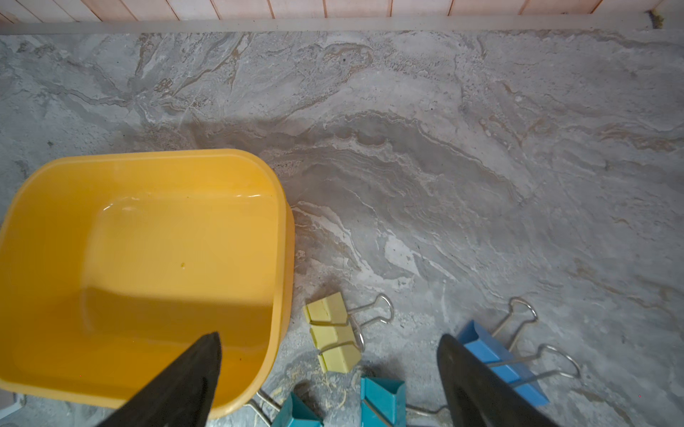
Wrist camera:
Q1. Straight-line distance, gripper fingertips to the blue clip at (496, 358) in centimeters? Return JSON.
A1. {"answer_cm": 13.9}

